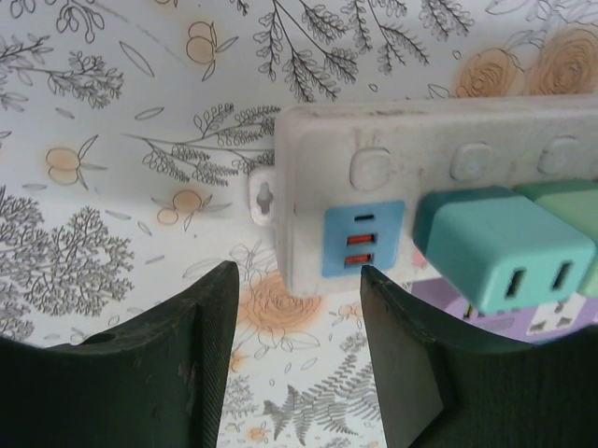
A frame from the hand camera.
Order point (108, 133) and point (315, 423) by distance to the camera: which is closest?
Point (108, 133).
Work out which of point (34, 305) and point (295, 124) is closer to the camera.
Point (295, 124).
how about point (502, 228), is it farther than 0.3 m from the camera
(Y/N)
N.
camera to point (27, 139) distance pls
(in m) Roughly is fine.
0.13 m.
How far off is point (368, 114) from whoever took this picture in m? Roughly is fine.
0.13 m.
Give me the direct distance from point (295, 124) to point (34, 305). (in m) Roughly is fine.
0.14 m.
